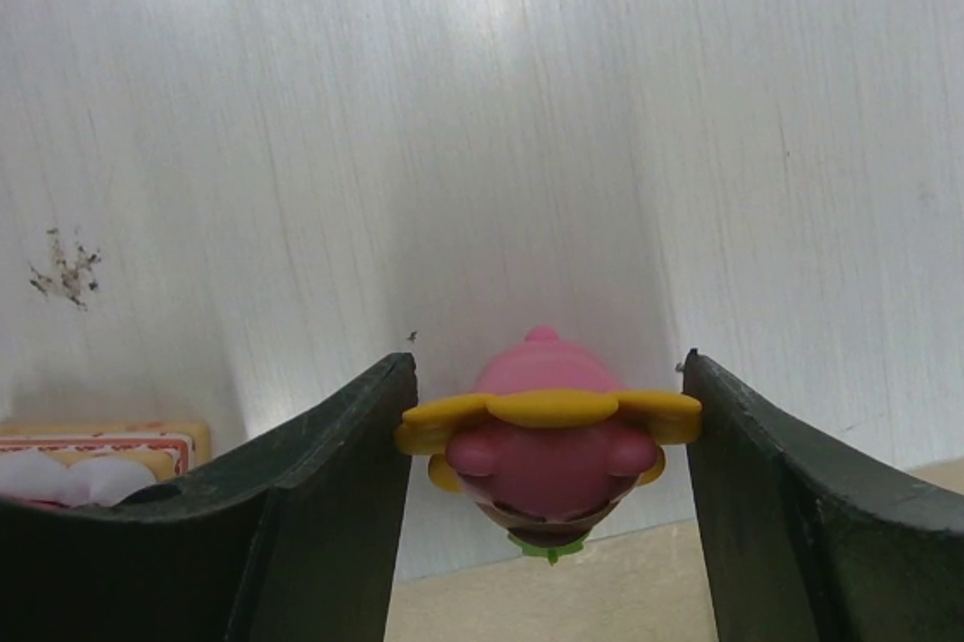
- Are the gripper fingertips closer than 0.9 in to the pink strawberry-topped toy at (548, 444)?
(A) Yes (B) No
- B
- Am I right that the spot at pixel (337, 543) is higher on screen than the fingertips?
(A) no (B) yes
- A
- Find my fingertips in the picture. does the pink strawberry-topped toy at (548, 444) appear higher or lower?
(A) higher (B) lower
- B
